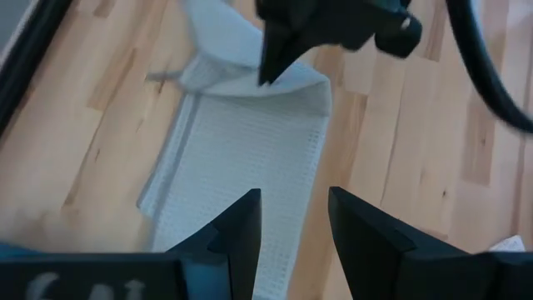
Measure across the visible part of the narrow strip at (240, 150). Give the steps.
Physical size ≈ 18.1 cm
Endpoints: (169, 133), (317, 169)
Size in pixels = √((317 - 169)² + (169 - 133)²) = 152 px
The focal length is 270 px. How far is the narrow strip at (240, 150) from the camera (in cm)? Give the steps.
Distance = focal length · physical size / size in pixels = 270 · 18.1 / 152 = 32.2 cm
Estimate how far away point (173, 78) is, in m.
0.34
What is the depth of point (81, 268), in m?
0.04
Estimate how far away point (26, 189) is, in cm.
29.6
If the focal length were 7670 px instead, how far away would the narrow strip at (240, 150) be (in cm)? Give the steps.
Distance = focal length · physical size / size in pixels = 7670 · 18.1 / 152 = 913.3 cm
